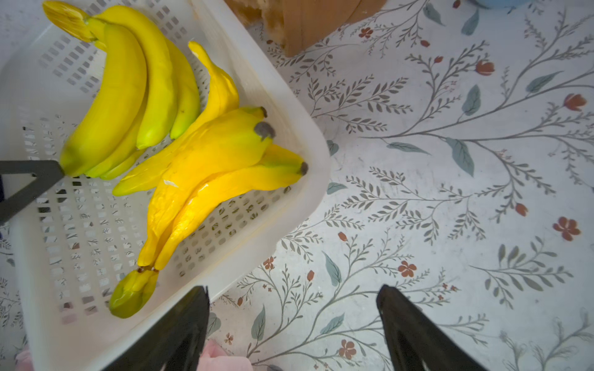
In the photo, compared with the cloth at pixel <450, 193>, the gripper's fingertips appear lower.
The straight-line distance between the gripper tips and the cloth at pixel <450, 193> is 18 cm.
